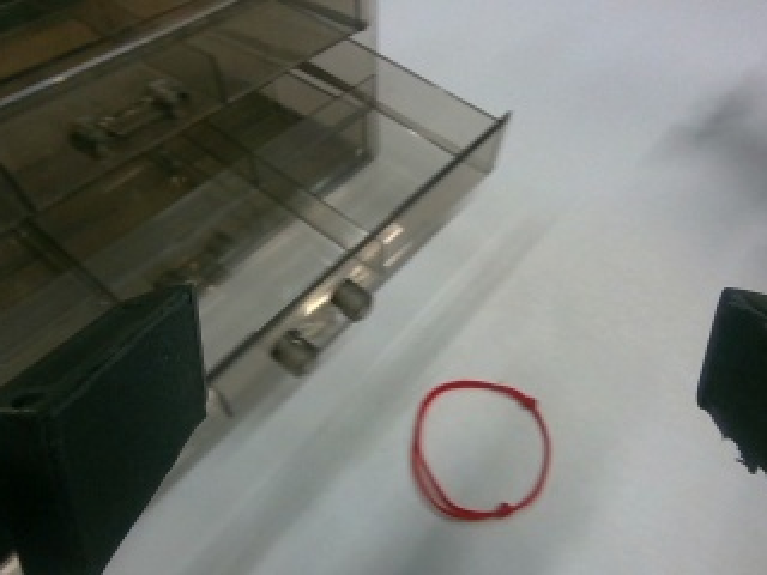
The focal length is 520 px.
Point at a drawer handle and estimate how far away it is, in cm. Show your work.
Location: (164, 101)
Opposite edges: (77, 145), (185, 89)
Size in the image = sqrt((185 - 77)^2 + (145 - 89)^2) = 122 px
Physical size: about 3.7 cm
Distance = focal length * physical size / size in the image = 520 * 3.7 / 122 = 15.8 cm
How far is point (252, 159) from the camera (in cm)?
20.7
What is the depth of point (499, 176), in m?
0.275
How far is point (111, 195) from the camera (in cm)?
16.6
